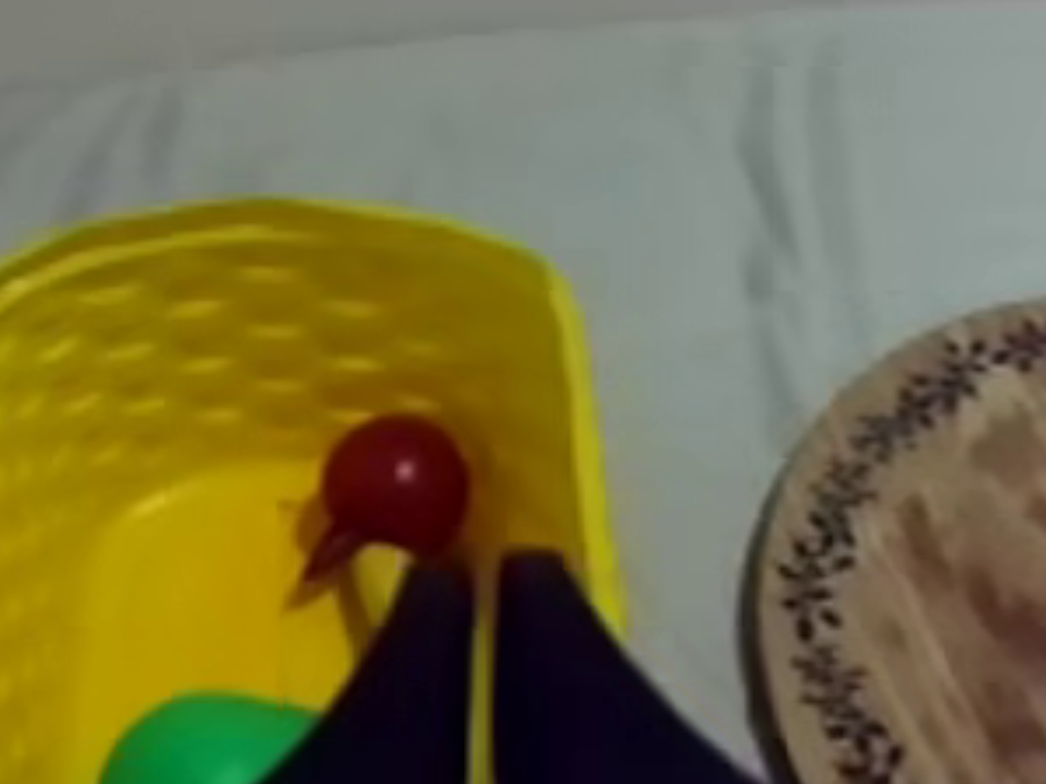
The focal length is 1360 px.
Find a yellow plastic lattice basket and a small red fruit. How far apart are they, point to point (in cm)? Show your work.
Yellow plastic lattice basket: pixel (29, 568), depth ≈ 39.8 cm
Small red fruit: pixel (397, 477), depth ≈ 41.6 cm
Difference in the image plane ≈ 11.7 cm
Depth difference = 41.6 - 39.8 = 1.8 cm
Straight-line distance = sqrt(difference in the image plane^2 + depth difference^2) = sqrt(11.7^2 + 1.8^2) = 11.8 cm
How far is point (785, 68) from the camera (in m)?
0.635
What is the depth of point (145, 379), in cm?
43.9
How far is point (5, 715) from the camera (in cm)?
35.9
